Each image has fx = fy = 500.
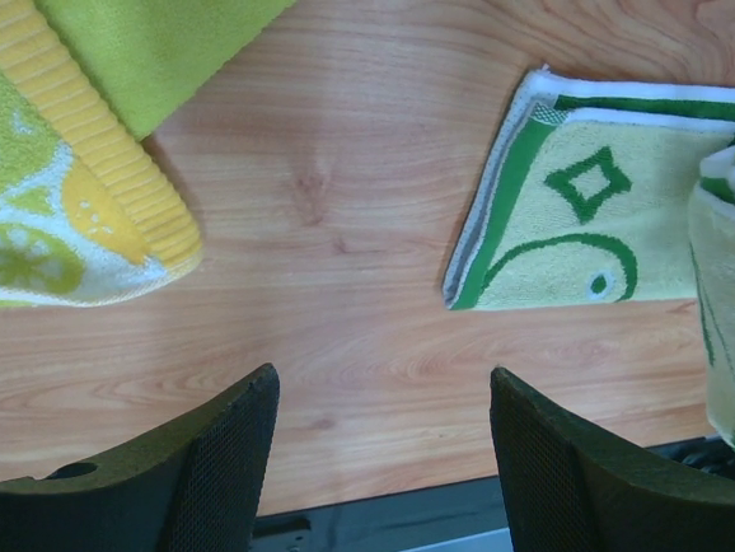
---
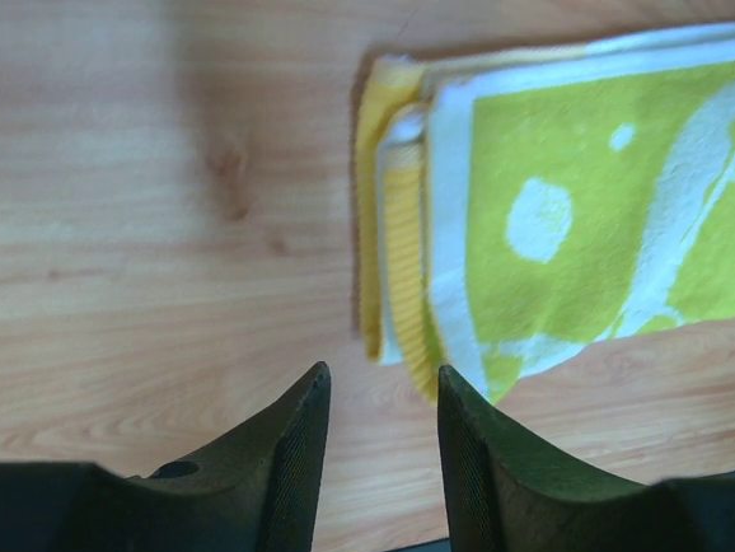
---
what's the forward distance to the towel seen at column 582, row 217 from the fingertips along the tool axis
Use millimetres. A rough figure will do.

75 millimetres

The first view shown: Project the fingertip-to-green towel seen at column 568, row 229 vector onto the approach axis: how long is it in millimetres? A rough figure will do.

111 millimetres

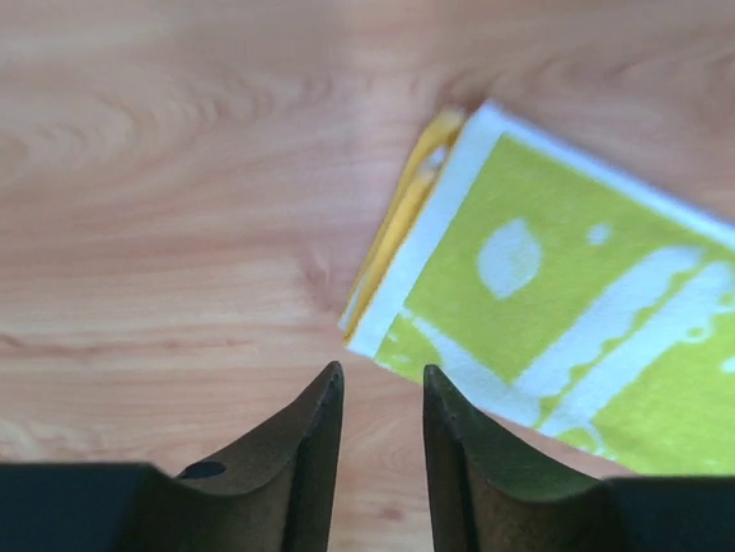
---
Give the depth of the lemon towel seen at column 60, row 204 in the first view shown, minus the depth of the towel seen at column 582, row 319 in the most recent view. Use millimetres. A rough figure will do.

-79 millimetres

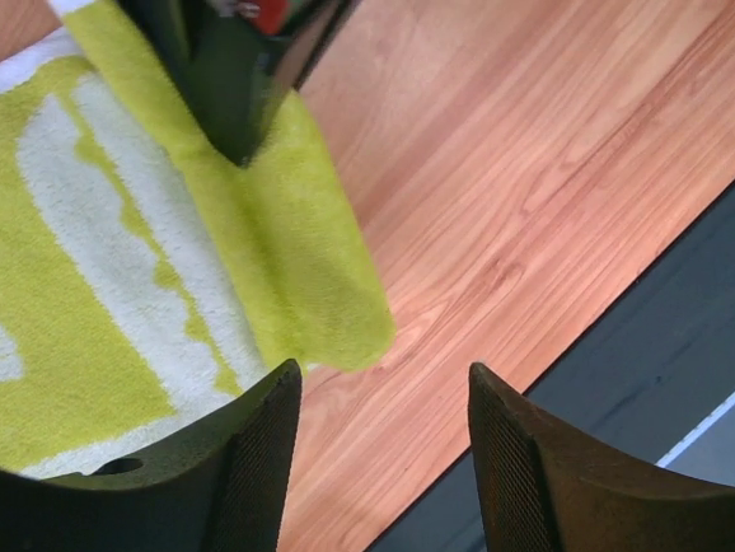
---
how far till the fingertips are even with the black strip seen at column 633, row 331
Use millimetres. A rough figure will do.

74 millimetres

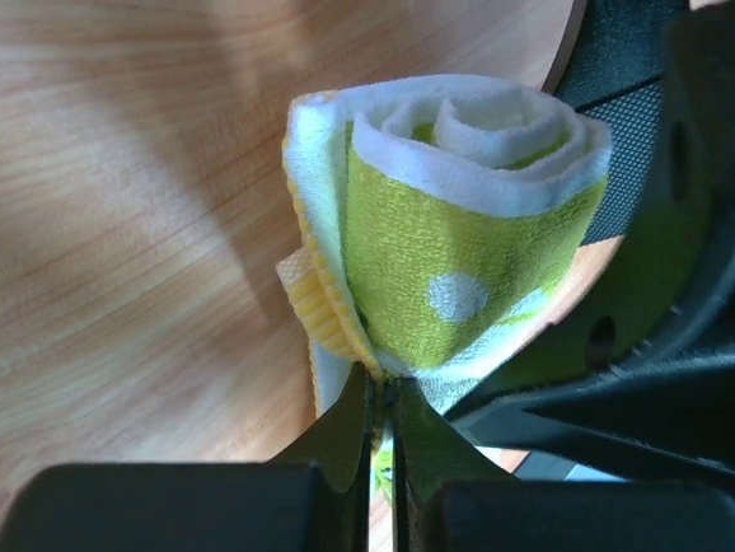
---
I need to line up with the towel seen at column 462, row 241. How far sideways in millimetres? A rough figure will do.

16 millimetres to the right

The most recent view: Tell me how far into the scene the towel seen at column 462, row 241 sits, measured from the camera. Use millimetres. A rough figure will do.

97 millimetres

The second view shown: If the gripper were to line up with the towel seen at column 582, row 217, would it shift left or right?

right

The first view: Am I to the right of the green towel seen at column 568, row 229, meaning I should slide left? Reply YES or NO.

NO

